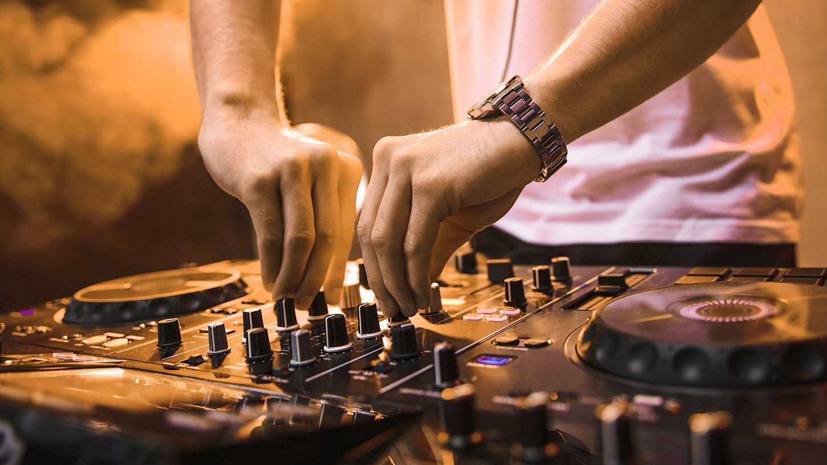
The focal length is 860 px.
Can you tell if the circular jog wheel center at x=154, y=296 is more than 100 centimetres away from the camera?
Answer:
No
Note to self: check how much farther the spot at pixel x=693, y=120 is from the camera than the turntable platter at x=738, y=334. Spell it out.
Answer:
Thirty-nine centimetres
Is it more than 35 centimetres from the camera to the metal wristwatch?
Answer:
Yes
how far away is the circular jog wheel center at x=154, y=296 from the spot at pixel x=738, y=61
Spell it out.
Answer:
Fifty-five centimetres
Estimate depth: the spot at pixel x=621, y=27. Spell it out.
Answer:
Fifty-four centimetres
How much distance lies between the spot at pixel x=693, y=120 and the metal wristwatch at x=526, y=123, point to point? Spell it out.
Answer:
Thirty centimetres
